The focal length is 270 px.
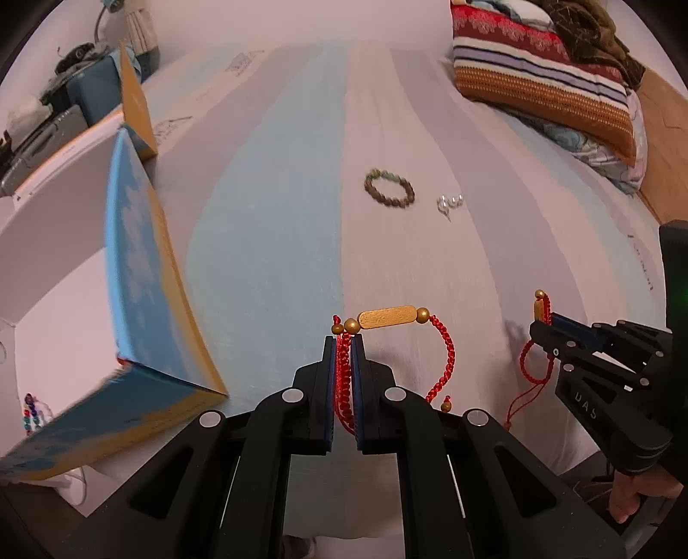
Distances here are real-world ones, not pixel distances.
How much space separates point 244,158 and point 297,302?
0.23 metres

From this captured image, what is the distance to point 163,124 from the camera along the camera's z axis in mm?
408

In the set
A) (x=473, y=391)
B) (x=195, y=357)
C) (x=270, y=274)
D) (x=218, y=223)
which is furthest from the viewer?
(x=218, y=223)

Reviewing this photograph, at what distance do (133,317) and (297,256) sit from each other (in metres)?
0.16

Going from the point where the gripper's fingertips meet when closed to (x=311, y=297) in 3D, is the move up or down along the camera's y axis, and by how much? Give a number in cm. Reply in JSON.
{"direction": "up", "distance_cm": 2.3}

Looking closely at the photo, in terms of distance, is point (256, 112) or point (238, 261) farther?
point (256, 112)

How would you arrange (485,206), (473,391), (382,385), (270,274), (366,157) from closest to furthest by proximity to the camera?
(382,385), (473,391), (270,274), (485,206), (366,157)

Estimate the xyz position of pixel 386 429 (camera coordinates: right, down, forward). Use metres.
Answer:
(0.013, 0.041, 0.066)

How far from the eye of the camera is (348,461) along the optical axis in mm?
150

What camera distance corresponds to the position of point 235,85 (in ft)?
1.74

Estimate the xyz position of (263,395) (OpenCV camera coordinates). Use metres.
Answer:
(-0.056, 0.081, 0.170)

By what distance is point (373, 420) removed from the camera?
0.226 ft

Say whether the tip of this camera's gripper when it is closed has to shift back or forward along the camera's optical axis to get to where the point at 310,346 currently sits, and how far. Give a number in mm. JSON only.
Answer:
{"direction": "forward", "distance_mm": 59}

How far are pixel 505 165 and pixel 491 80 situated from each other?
0.44 m

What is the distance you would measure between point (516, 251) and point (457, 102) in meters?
0.56

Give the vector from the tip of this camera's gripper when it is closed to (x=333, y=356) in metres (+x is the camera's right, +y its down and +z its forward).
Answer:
(-0.003, -0.005, -0.026)

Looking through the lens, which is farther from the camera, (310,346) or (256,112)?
(256,112)

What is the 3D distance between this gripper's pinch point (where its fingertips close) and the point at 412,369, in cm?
8.1

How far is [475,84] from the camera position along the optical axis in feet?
1.79

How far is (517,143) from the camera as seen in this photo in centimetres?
45.0

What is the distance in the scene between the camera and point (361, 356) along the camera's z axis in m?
0.10

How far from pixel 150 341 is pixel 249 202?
20.4cm

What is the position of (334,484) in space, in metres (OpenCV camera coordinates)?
(-0.005, 0.137, 0.141)

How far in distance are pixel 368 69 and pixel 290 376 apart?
839 millimetres

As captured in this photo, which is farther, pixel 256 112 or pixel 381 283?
pixel 256 112

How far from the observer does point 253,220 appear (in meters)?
0.25

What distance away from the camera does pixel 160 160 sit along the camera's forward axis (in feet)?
1.04
